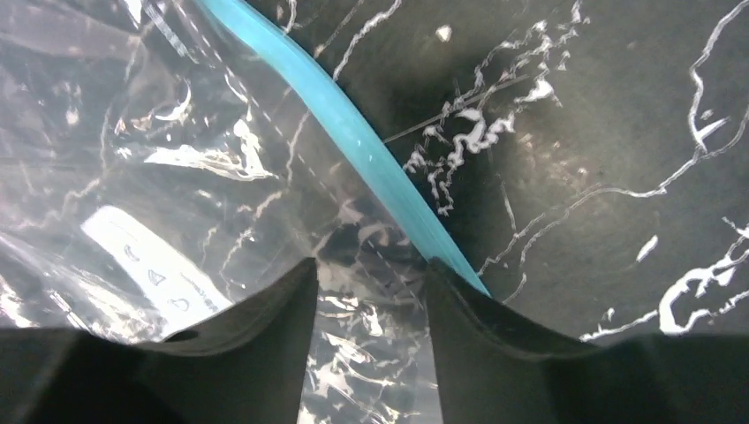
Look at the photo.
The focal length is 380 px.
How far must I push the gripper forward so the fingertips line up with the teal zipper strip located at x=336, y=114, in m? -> Roughly 0.038 m.
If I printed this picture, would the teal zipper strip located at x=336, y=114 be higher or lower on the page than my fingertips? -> In the picture, the teal zipper strip located at x=336, y=114 appears higher than the fingertips.
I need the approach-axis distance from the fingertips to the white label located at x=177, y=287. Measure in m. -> About 0.011 m.
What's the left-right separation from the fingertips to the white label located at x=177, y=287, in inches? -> My estimate is 3.7 in left.
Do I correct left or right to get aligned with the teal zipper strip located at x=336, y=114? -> Left, as far as I can tell.
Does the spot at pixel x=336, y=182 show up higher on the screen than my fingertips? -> Yes.
